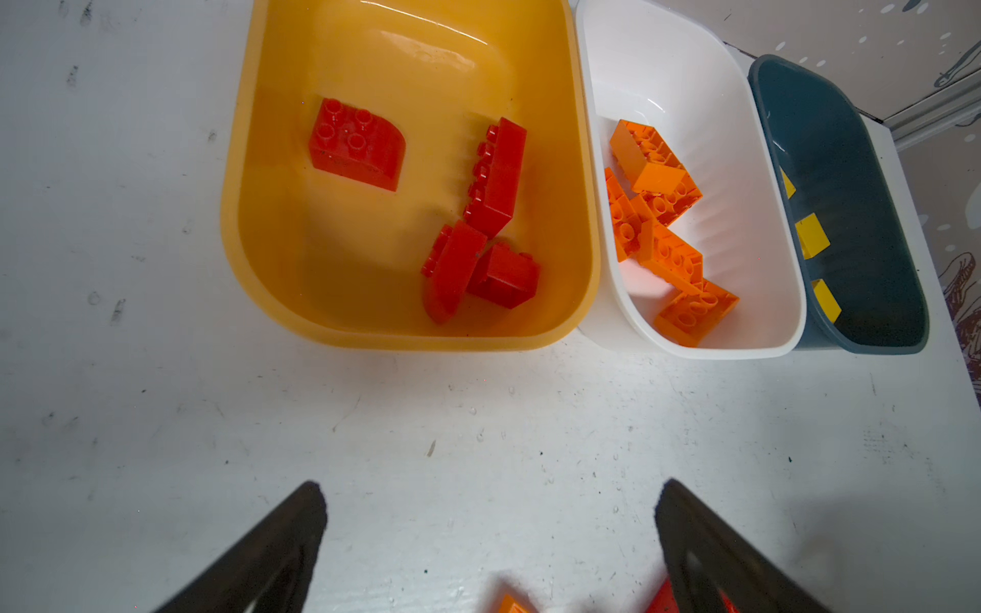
where's the yellow-orange tub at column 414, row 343 from the tool tip, lateral vertical and depth
Answer in centimeters. Return JSON. Count right and up and forward as positive.
Answer: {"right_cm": -2.7, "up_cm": 1.3, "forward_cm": 5.1}
